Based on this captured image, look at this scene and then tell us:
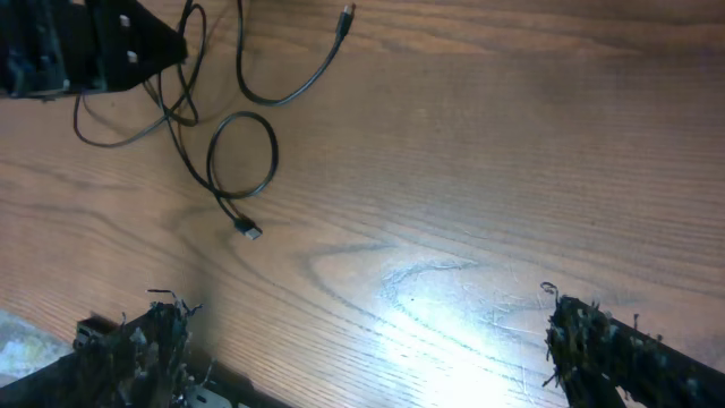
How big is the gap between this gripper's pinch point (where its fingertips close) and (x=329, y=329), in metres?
0.30

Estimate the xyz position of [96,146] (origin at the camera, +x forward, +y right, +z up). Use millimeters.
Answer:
(538, -387, 82)

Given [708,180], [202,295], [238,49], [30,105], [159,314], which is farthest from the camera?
[30,105]

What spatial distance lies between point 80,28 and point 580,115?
34.6 centimetres

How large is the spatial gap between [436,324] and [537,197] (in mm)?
142

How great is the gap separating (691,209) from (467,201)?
0.16 m

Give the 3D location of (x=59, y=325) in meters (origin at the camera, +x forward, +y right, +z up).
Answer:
(0.585, -0.481, -0.199)

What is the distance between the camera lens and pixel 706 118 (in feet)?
0.84

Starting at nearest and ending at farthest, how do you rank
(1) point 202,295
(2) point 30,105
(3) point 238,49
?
(3) point 238,49, (1) point 202,295, (2) point 30,105

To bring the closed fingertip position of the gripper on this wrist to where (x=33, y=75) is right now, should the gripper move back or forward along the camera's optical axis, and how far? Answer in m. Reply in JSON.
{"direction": "forward", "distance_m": 0.115}

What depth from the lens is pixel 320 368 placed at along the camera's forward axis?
1.267 feet

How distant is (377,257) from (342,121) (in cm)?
14.0

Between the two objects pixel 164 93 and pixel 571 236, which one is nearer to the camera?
pixel 571 236

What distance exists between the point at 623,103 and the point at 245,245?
0.39m

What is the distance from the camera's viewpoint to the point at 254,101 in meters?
0.41

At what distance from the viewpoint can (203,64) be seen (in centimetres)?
44.9

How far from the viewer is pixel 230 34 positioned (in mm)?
431

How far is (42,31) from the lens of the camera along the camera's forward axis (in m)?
0.20

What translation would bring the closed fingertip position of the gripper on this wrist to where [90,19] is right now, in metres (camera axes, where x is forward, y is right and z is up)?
(0.121, -0.159, 0.143)

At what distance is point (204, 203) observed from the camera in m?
0.45

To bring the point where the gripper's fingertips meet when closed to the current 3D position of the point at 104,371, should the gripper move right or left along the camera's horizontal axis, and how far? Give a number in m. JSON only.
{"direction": "left", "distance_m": 0.043}

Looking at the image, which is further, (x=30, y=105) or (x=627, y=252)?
(x=30, y=105)

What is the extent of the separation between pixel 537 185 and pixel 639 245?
83mm

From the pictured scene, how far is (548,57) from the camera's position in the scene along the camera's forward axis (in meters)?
0.30

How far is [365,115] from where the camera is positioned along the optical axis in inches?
14.26

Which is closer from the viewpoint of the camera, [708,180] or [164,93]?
[708,180]

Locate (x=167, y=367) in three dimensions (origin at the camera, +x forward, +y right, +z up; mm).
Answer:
(84, -44, -38)
